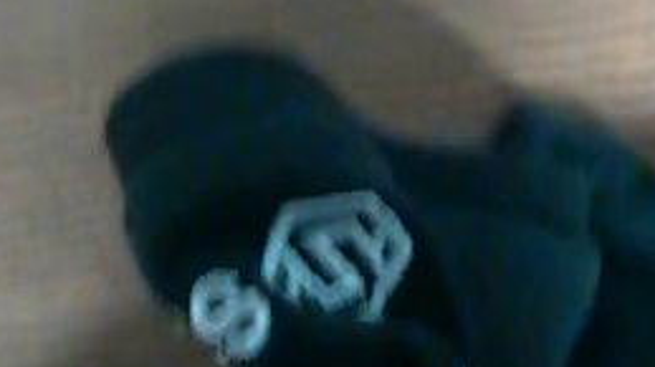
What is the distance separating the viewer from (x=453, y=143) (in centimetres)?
19.6

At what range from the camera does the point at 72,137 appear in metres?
0.201

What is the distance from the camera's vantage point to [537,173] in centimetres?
18.4

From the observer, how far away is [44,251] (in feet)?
0.651

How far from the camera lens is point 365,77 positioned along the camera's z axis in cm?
19.9

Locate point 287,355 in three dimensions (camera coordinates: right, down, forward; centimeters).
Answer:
(-0.5, 2.2, 11.1)

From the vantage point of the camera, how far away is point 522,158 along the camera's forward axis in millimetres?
186

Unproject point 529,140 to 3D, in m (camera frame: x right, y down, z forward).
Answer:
(0.048, -0.010, 0.189)

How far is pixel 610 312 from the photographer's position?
18.6cm

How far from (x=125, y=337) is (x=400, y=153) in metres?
0.074

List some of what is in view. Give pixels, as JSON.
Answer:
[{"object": "black fabric", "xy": [266, 216]}]

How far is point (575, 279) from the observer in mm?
180
